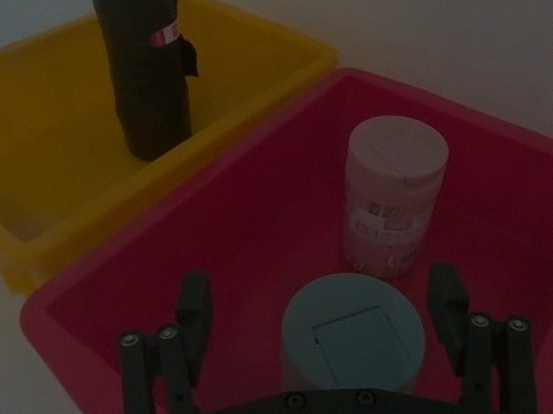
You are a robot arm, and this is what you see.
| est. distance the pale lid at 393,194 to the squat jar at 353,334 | 0.089 m |
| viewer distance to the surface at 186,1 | 0.403 m |
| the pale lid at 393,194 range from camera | 0.246 m |
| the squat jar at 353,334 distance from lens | 0.178 m |
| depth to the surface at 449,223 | 0.326 m |
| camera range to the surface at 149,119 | 0.340 m |
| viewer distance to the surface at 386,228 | 0.264 m |
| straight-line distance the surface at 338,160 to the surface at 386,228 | 0.107 m |
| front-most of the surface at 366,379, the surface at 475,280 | the surface at 366,379 |
